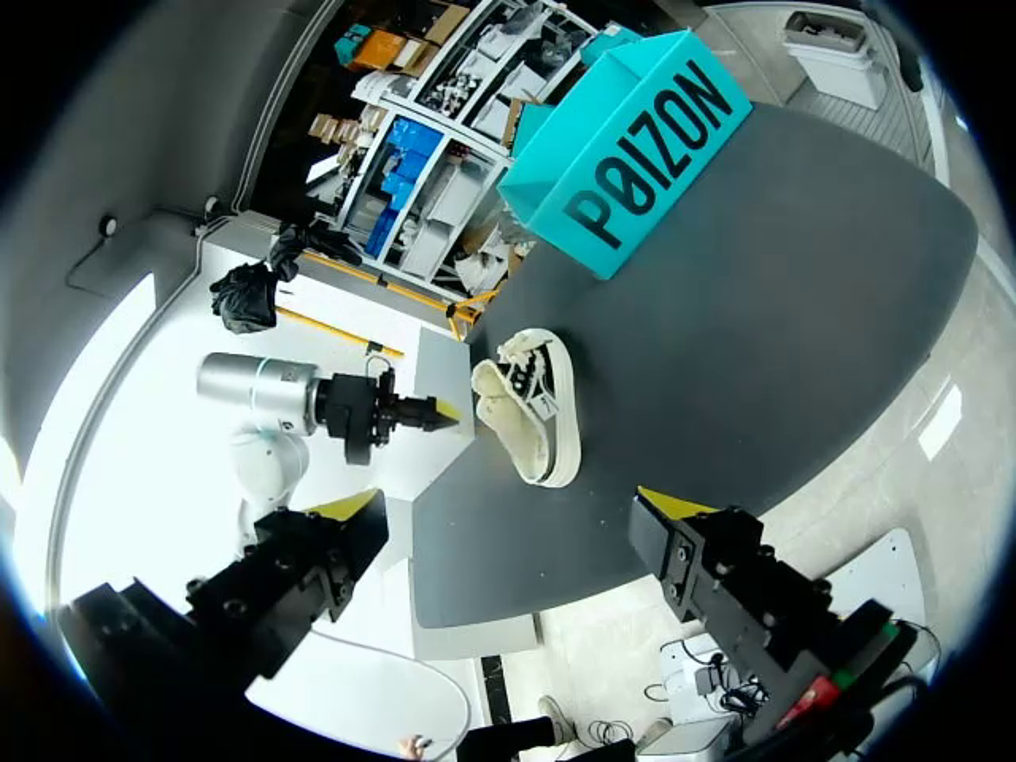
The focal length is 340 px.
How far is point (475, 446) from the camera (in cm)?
65.8
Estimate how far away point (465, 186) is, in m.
2.041
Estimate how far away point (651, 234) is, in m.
0.415
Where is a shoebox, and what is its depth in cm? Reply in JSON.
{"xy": [635, 150], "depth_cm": 32.9}
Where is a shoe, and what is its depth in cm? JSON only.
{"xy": [529, 405], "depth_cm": 42.0}
